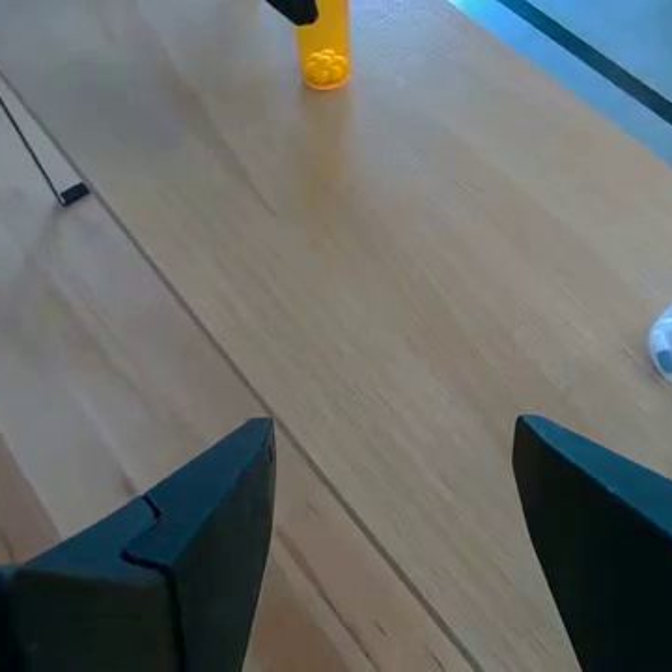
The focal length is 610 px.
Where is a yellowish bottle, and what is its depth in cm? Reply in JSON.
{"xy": [325, 55], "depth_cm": 25.6}
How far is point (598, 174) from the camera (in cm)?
25.2
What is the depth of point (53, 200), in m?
0.415
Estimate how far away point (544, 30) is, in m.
1.796
